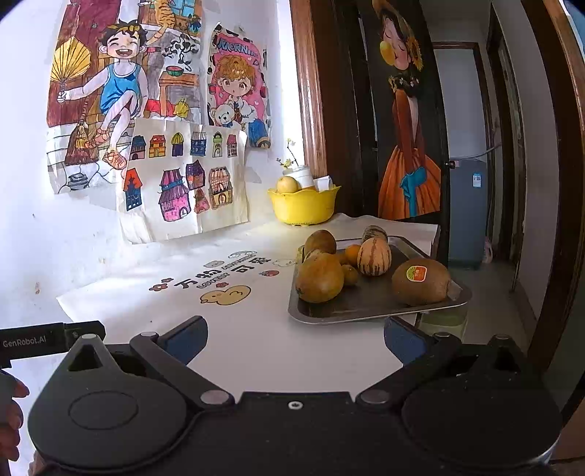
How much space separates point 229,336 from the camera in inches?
10.20

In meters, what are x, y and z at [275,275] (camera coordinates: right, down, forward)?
(-0.031, 0.036, 0.422)

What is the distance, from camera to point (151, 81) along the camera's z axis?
44.2 cm

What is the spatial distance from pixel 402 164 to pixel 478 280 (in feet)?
3.859

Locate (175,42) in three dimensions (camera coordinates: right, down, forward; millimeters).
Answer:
(-281, -493, 456)

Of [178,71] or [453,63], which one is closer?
[178,71]

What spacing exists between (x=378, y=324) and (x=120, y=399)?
245 millimetres

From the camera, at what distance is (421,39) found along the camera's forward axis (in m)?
1.139

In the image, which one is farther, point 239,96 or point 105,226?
point 239,96

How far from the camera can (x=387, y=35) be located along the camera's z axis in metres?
0.984

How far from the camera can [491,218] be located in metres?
2.008

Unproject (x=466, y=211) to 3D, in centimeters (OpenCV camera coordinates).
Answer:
(127.1, -30.1, 173.4)

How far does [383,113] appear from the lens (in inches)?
40.95

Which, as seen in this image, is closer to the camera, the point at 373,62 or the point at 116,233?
the point at 116,233

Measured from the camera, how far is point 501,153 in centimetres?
179.3

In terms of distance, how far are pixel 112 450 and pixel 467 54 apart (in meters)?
3.008

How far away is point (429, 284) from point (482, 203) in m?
1.980

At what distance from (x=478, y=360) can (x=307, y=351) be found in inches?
7.10

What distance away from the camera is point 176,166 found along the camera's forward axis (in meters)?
0.537

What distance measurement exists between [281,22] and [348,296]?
98.7 centimetres

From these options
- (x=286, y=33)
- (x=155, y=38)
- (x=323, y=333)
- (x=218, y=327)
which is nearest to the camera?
(x=323, y=333)

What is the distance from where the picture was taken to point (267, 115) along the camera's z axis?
0.781 meters

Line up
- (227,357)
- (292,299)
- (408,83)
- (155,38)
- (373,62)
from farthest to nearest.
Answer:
(408,83) > (373,62) > (155,38) > (292,299) > (227,357)
